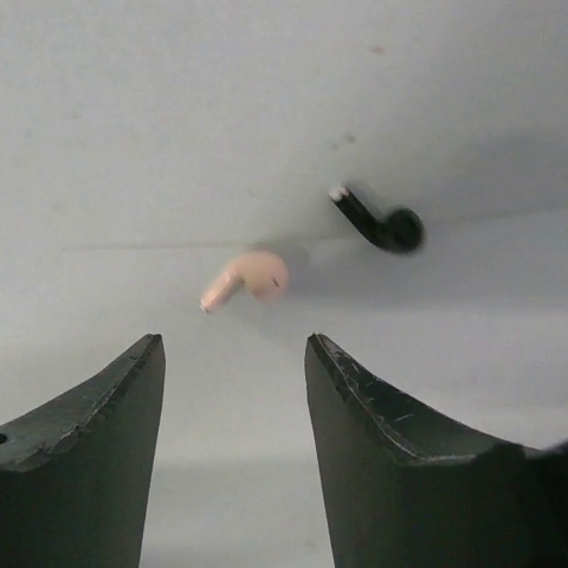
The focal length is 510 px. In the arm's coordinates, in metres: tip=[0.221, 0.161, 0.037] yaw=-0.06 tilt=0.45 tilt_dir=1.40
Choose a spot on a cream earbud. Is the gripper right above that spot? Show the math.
Cream earbud: pixel (255, 271)
Going straight down, the gripper lands at: (230, 301)
Offset right in the picture ≈ 0.008 m
Offset up in the picture ≈ 0.011 m
Picture right, in the arm's axes = (cos(yaw), sin(yaw)) = (cos(-0.06), sin(-0.06)) = (0.998, -0.060)
Picture up, in the arm's axes = (-sin(yaw), cos(yaw)) = (0.060, 0.998)
Move = offset right * picture right + offset up * picture up = 0.008 * (0.998, -0.060) + 0.011 * (0.060, 0.998) = (0.009, 0.010) m
New position = tip + move = (0.221, 0.161) + (0.009, 0.010) = (0.230, 0.171) m
Length of the move = sqrt(0.009^2 + 0.010^2) = 0.013 m
Lined up (within 0.02 m)? 0.013 < 0.02, so yes
